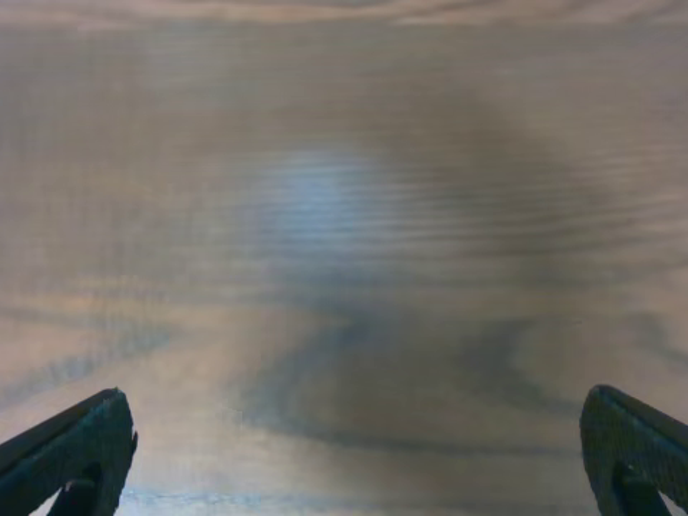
(1) The spot at pixel <247, 125> is it farther from camera than the spot at pixel <25, 346>? Format: JSON
Solution: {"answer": true}
(2) Distance of the spot at pixel <463, 181> from the lens in m? Format: JSON
Solution: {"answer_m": 0.230}
(3) Compute the norm of the vector from the spot at pixel <463, 181> to the spot at pixel <101, 423>. Measure in m. Format: JSON
Solution: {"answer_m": 0.189}
(4) Relative to the spot at pixel <169, 409>, how far back does the spot at pixel <17, 106> sit in m? Format: JSON
Solution: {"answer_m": 0.052}
(5) Distance of the spot at pixel <101, 423> from the lens in m? Format: JSON
Solution: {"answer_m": 0.088}
(6) Let me know the depth of the spot at pixel <112, 258>. Measure in m. Format: JSON
Solution: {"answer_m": 0.212}
(7) Distance, the spot at pixel <112, 258> to the spot at pixel <247, 125> in m? Format: JSON
Solution: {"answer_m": 0.092}
